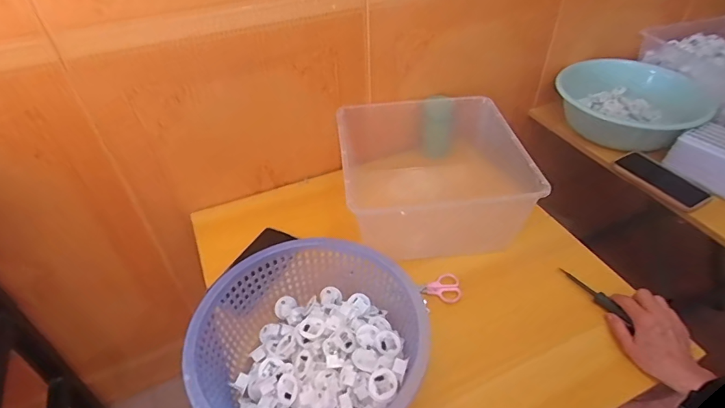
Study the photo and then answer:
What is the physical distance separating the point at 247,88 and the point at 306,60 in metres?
0.11

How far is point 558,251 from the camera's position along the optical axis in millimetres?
700

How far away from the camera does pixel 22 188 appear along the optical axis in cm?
65.0

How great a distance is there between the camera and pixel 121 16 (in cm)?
57.2

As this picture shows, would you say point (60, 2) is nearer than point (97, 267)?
Yes

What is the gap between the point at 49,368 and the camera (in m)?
0.76

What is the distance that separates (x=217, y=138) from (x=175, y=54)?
0.504ft

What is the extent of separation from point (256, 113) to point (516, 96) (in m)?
0.68

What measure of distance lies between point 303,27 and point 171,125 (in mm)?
261

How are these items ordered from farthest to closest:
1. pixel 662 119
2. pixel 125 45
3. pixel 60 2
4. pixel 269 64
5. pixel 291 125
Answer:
1. pixel 662 119
2. pixel 291 125
3. pixel 269 64
4. pixel 125 45
5. pixel 60 2

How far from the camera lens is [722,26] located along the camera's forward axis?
3.204 feet

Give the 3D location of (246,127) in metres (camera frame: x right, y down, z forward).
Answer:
(-0.201, -0.134, 0.748)

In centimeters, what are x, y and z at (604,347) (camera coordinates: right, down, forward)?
(32.6, 19.4, 57.5)

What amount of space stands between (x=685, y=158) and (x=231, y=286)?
829mm

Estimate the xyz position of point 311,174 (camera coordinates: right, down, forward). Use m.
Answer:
(-0.101, -0.059, 0.852)

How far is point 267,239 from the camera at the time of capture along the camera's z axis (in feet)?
2.42

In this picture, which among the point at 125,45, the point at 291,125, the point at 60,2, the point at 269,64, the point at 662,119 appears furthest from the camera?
the point at 662,119

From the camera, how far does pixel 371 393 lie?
0.49m

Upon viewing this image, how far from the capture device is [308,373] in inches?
20.16

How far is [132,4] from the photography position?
568mm

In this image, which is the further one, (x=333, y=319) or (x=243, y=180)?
(x=243, y=180)

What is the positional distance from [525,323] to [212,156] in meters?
0.58

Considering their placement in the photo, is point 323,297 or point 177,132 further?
point 177,132
